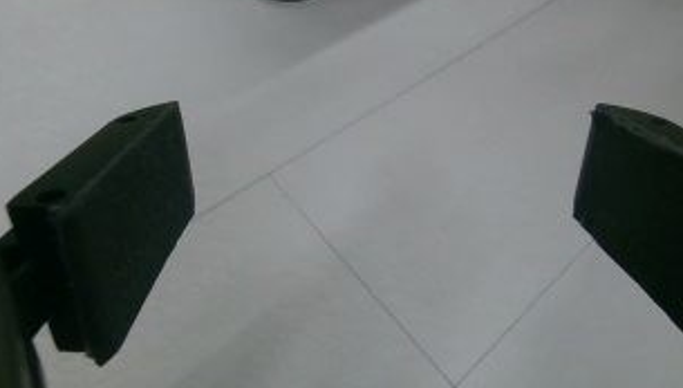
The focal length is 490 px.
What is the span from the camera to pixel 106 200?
78 mm

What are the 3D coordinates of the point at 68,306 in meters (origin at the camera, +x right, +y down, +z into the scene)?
(-0.041, 0.017, 0.074)

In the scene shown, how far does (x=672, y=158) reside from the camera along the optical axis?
7.2cm

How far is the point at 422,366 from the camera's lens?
0.486 feet

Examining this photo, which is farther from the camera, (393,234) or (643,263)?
(393,234)

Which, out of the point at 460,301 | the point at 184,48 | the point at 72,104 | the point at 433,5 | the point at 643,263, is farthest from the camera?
the point at 433,5

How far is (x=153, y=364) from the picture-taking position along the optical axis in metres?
0.141

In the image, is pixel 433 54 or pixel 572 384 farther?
pixel 433 54

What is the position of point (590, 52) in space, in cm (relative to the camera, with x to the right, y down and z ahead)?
(12.1, -6.9, 23.0)

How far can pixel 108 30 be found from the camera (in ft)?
0.671

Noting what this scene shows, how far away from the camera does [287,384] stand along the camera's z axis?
14.2 centimetres

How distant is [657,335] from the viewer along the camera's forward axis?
0.161 metres

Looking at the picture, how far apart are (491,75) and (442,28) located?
0.035m

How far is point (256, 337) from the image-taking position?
0.483 ft

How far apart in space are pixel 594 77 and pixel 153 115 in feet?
0.667

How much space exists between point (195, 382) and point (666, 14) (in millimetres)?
285

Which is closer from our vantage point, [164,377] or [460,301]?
[164,377]

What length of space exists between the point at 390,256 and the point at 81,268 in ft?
0.354

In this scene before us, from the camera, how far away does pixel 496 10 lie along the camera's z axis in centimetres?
23.8

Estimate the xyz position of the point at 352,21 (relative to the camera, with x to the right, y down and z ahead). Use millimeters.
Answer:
(5, -80, 223)

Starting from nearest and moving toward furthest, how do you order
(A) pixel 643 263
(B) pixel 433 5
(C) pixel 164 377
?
(A) pixel 643 263, (C) pixel 164 377, (B) pixel 433 5

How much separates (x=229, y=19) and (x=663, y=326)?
8.17 inches

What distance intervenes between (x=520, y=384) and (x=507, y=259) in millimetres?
41
